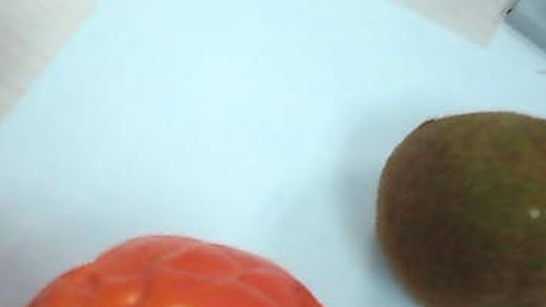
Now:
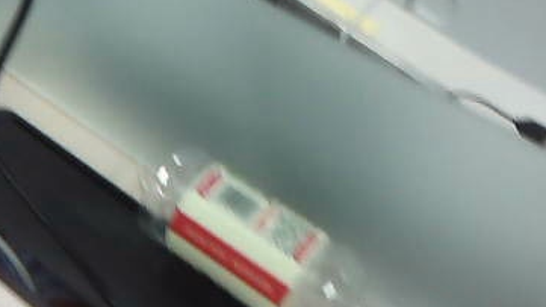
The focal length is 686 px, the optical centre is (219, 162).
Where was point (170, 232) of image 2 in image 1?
out of view
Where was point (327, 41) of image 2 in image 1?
out of view
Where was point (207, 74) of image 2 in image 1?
out of view
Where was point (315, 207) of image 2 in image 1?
out of view
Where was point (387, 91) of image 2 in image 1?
out of view
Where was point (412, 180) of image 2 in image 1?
out of view
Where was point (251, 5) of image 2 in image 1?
out of view
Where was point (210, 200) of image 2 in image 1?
out of view
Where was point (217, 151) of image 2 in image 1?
out of view
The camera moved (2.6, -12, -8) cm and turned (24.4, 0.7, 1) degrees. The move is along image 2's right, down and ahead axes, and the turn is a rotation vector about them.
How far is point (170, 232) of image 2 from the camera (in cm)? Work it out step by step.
Same point in image 1: out of view, so can't triangulate
Estimated depth ≈ 42.0 cm
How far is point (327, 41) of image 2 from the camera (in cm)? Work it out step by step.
Same point in image 1: out of view, so can't triangulate
Estimated depth ≈ 38.9 cm
